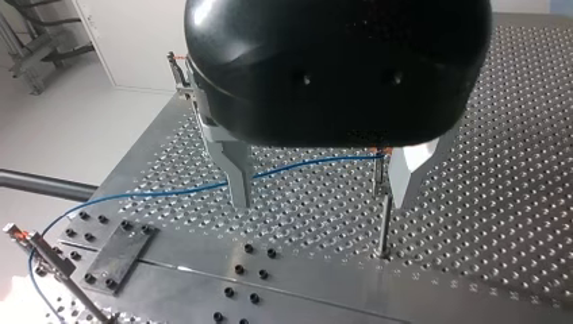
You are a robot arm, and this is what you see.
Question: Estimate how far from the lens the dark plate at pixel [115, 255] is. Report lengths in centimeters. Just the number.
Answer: 51.1

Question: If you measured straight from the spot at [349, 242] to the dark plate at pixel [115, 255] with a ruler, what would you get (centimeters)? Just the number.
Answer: 28.9

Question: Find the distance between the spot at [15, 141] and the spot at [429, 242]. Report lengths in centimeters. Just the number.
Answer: 203.2

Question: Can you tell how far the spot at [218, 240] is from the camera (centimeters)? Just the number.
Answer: 51.8

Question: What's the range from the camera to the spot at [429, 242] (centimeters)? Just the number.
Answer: 48.8

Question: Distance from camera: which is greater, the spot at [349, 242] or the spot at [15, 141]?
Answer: spot at [15, 141]

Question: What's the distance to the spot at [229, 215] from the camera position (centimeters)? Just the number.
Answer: 54.6

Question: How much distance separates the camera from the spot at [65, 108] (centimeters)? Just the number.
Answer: 203.3

